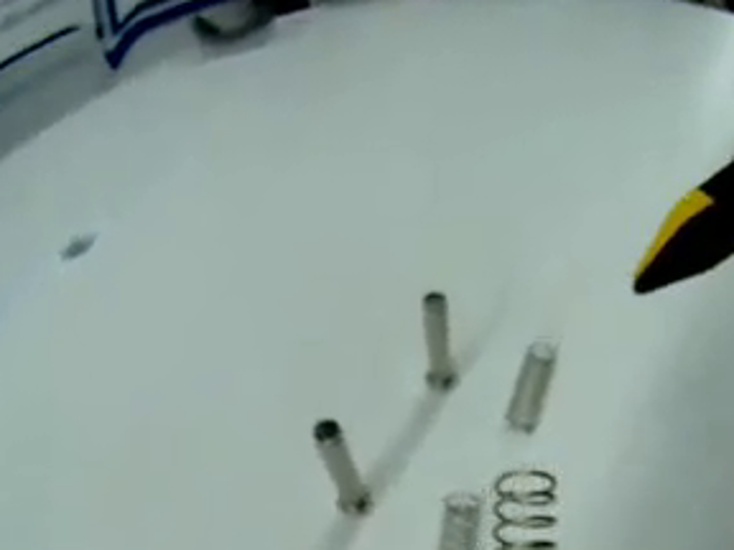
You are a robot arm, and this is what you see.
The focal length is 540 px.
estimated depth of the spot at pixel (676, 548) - 18.5 cm
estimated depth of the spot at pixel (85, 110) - 92.7 cm
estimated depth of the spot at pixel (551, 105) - 58.2 cm
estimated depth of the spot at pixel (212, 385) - 31.2 cm
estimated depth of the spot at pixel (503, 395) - 27.2 cm
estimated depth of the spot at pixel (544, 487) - 22.4 cm
